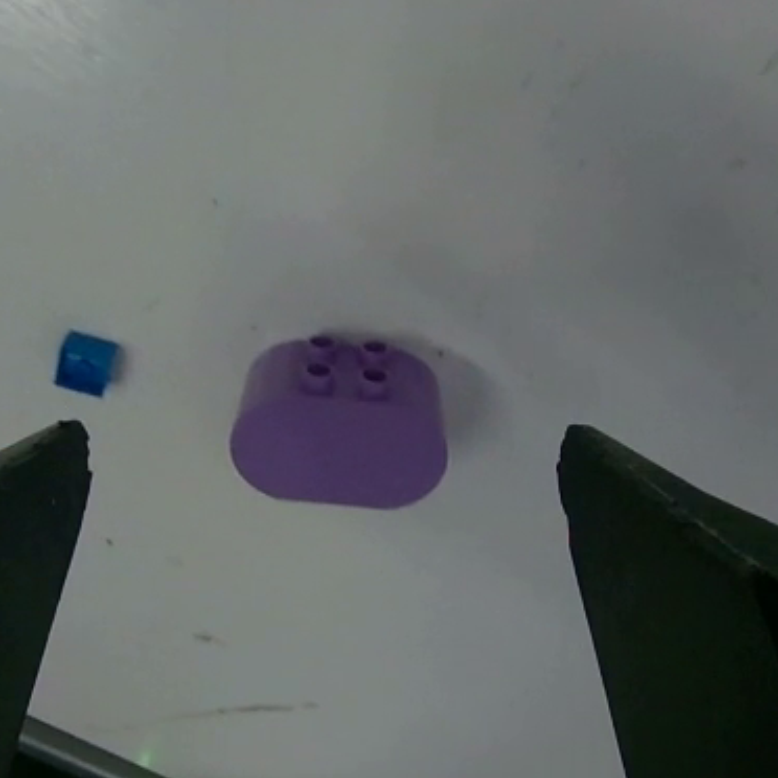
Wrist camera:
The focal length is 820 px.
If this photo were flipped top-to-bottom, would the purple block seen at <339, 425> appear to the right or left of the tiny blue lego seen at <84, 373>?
right
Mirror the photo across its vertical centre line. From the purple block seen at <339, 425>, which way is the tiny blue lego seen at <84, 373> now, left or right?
right
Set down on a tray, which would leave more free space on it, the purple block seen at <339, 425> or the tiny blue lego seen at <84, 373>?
the tiny blue lego
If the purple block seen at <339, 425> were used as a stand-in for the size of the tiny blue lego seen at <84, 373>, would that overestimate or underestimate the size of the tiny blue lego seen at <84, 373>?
overestimate
